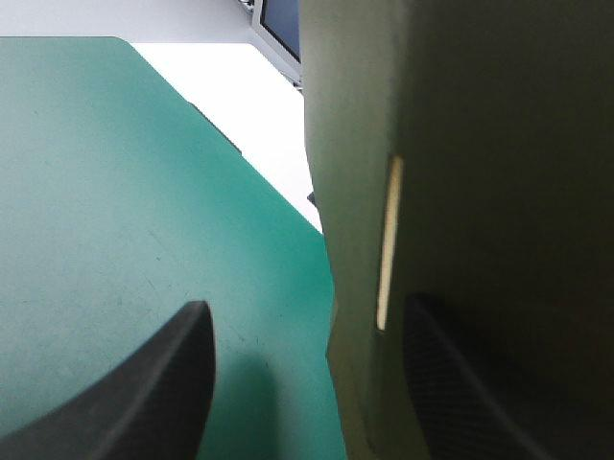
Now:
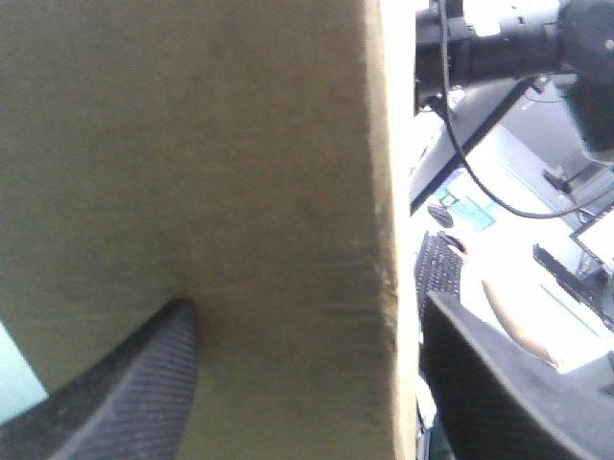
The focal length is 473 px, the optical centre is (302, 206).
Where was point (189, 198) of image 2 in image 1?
moved
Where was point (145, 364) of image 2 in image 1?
on the gripper
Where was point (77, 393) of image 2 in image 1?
on the gripper
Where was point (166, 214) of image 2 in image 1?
moved
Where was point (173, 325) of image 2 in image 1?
on the gripper
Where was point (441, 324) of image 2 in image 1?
on the gripper
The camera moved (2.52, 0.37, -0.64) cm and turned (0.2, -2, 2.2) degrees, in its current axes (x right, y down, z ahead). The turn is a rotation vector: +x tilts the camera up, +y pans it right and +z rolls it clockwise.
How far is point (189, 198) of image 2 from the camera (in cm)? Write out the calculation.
In image 1: it moved, so can't triangulate
Depth by eye ≈ 10.6 cm
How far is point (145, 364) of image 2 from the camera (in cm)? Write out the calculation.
In image 1: it moves with the camera, so can't triangulate
Depth by eye ≈ 8.9 cm
